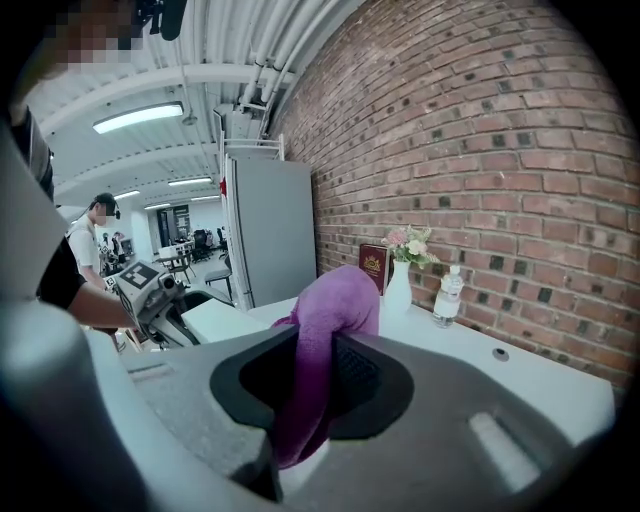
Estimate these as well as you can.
Operator: Camera-to-pixel column 415, row 213 range? A rough figure will do. Don't use digits.
Robot: fifty centimetres
Operator: Pixel column 183, row 312 further away than pixel column 307, row 202?
Robot: no
Operator: From this vantage point, how far off is pixel column 246, row 133? A rough figure will do. Don't use digits.
Robot: one hundred eighty-five centimetres
Operator: camera to pixel column 252, row 224 distance pls
A rough figure will do. Don't use digits.
Robot: eighty-six centimetres
Operator: Estimate the distance that separates pixel column 415, row 213 and pixel column 367, row 120. A rough figure will do. Don't use digits.
Robot: fifty-one centimetres
